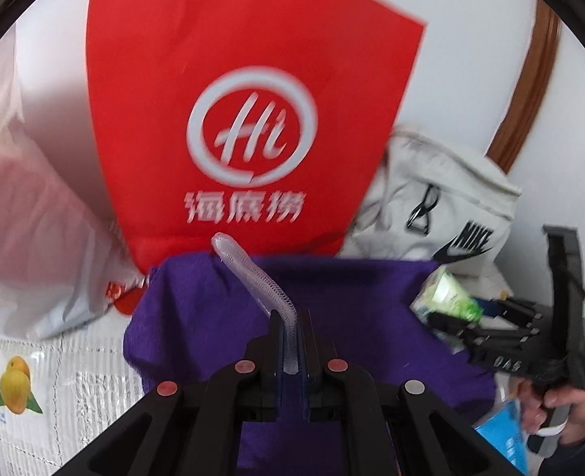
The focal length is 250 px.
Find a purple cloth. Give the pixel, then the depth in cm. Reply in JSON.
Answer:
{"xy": [333, 296], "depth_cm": 26.0}

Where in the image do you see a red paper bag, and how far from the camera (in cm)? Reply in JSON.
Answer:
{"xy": [248, 122], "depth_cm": 14.4}

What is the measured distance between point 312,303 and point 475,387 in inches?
8.82

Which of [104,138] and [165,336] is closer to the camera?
[104,138]

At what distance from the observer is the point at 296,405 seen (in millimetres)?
172

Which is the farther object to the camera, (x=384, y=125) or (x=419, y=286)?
(x=419, y=286)

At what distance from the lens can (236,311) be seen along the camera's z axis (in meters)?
0.22

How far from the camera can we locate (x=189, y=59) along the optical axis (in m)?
0.10

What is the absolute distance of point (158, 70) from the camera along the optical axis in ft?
0.34

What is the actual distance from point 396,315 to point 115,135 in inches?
12.33

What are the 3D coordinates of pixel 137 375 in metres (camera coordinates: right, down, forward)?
(-0.133, 0.115, 0.159)

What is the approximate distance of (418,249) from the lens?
289mm

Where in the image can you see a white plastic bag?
(29, 223)

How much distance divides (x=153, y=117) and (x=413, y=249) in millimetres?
303

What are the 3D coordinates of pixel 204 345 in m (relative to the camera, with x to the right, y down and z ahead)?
(-0.076, 0.092, 0.193)

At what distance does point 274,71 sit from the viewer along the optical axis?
123 millimetres

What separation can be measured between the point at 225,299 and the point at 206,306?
0.063 ft

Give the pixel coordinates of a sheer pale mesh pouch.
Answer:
[252,274]

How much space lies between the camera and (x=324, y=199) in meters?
0.21

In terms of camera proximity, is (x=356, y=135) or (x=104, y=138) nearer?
(x=104, y=138)

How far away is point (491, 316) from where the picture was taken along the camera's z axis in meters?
0.19
